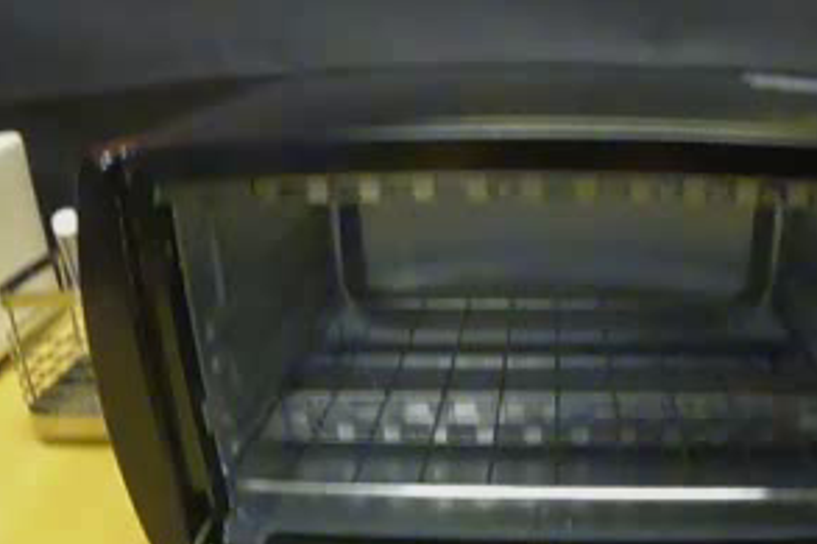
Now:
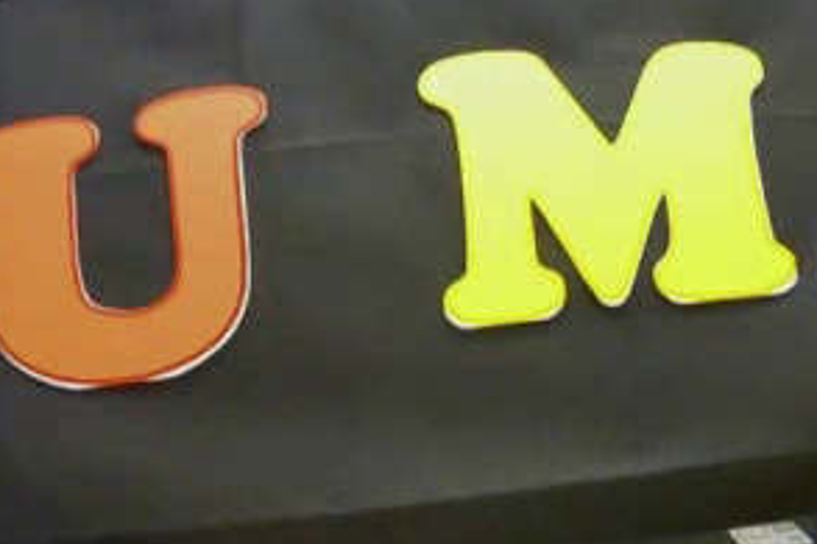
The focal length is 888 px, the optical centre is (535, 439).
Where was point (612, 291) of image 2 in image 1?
out of view
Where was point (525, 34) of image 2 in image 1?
out of view
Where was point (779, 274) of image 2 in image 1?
out of view
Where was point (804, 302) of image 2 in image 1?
out of view
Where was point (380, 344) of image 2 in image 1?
out of view
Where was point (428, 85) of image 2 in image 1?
out of view
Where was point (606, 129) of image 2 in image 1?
out of view
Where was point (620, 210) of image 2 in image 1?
out of view
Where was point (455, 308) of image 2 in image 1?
out of view
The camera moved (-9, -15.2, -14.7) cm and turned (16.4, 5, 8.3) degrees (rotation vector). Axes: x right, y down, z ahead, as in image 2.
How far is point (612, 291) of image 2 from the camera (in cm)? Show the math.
In image 1: out of view, so can't triangulate
Estimated depth ≈ 77.1 cm
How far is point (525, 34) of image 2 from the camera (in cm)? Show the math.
In image 1: out of view, so can't triangulate
Estimated depth ≈ 72.2 cm
